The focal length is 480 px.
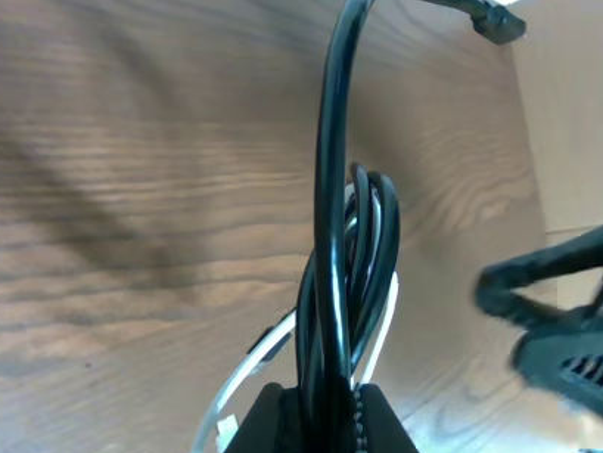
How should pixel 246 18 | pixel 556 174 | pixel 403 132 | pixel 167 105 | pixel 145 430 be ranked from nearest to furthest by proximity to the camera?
pixel 145 430, pixel 167 105, pixel 246 18, pixel 403 132, pixel 556 174

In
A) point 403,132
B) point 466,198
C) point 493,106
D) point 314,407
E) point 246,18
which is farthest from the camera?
point 493,106

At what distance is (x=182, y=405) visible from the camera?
0.971 ft

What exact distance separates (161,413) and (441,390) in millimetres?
337

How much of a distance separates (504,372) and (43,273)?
592mm

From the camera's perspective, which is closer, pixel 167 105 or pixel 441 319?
pixel 167 105

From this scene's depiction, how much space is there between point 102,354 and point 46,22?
186 mm

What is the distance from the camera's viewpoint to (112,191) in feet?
0.94

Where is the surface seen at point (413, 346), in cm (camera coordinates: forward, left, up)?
(48.6, -11.6, -12.3)

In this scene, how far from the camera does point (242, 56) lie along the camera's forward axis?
373 mm

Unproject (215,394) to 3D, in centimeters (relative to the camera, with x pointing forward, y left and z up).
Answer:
(31.2, 5.6, -11.0)

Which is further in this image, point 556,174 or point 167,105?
point 556,174

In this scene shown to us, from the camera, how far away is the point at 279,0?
1.356ft

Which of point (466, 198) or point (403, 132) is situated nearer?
point (403, 132)

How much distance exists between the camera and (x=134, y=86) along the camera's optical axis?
1.002 feet

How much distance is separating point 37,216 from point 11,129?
46mm

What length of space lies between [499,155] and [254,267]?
1.727 ft

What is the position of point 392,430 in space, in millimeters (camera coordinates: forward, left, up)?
(70, -14, -31)

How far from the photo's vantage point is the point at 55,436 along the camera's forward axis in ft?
0.80

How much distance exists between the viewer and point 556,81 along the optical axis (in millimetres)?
796

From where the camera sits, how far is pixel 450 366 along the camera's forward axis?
0.54m

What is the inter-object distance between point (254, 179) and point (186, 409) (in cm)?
16.7

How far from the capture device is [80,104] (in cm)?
28.0
